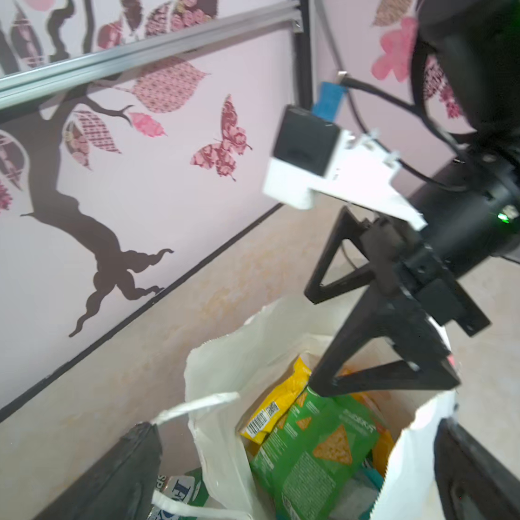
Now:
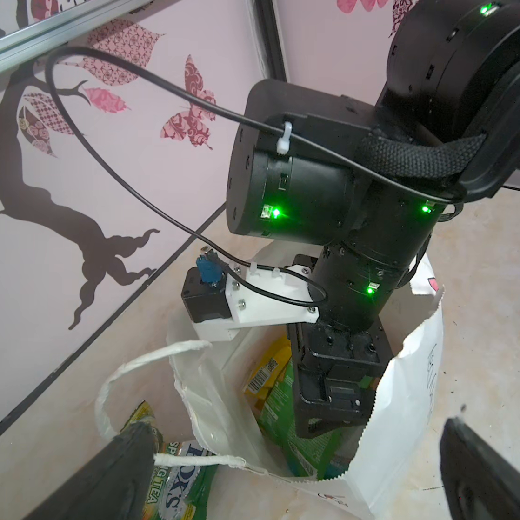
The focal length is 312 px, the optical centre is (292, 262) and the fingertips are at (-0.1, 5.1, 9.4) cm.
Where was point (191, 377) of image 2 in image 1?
[205, 419]
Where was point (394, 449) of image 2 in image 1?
out of view
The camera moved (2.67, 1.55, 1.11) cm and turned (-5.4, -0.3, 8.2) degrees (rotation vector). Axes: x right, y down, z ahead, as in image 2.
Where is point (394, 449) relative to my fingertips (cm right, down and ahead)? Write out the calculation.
In image 1: out of view, so can't triangulate
Estimated depth ≈ 25.3 cm
Right of the camera ≈ 8.3 cm
Down from the camera ≈ 14.2 cm
From the fingertips = (right, down, depth) − fingertips = (8.3, 14.2, 25.3) − (-0.1, 5.1, 9.4) = (8.4, 9.1, 15.9) cm
Between the fingers? no
